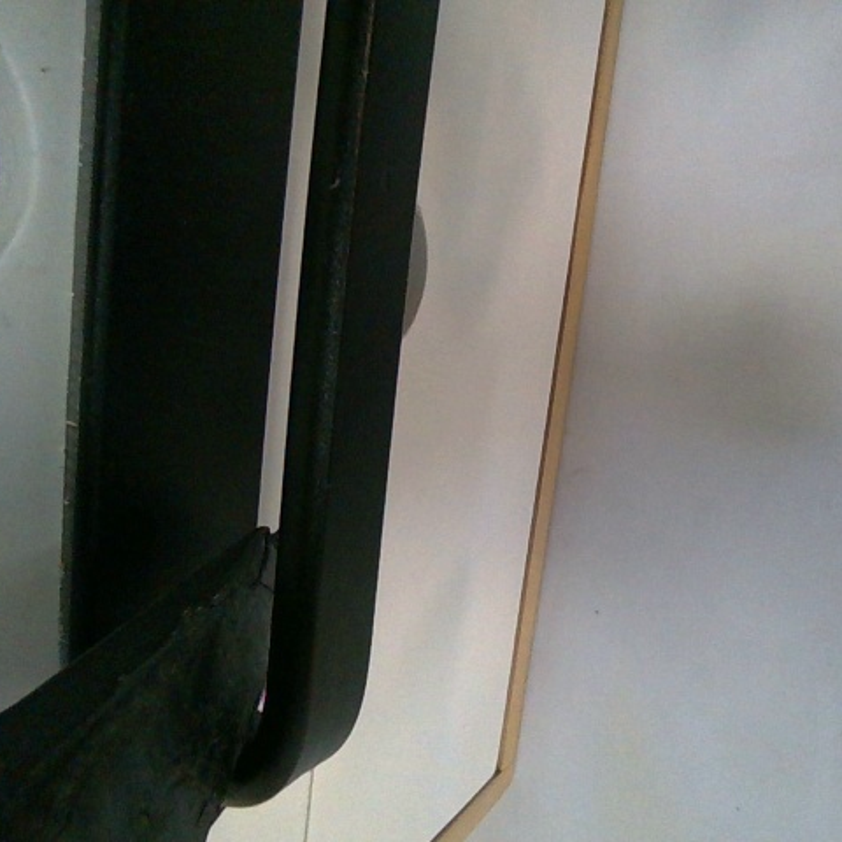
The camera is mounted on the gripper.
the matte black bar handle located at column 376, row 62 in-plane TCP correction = 22mm left, then 66mm up
